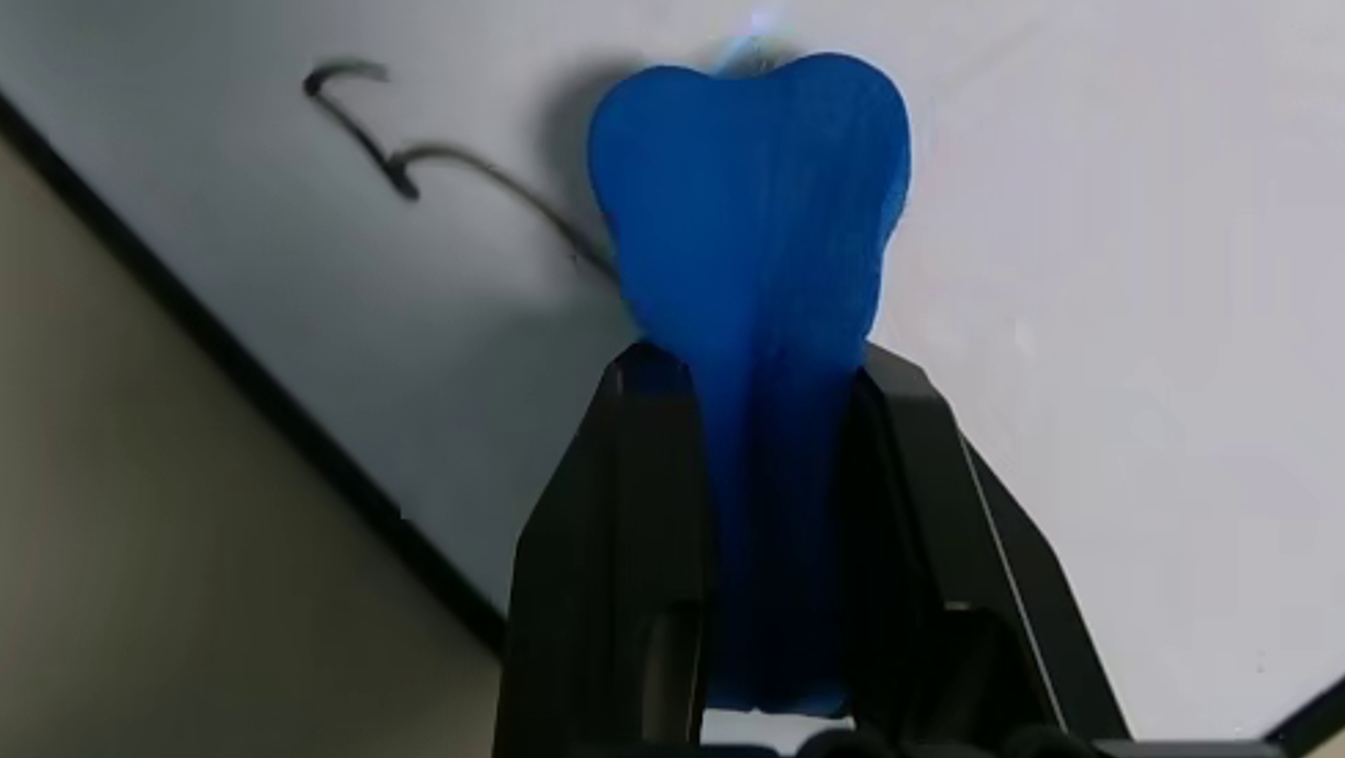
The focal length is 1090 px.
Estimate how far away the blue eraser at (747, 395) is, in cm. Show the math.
True span ≈ 6.9 cm
Edge pixels: (747, 78), (747, 707)
Apparent span = 707 − 78 = 629 px
Depth = focal length × true span / apparent span = 1090 × 6.9 / 629 = 12.0 cm
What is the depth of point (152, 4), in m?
0.153
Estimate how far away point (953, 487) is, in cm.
9.8
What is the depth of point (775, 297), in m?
0.119
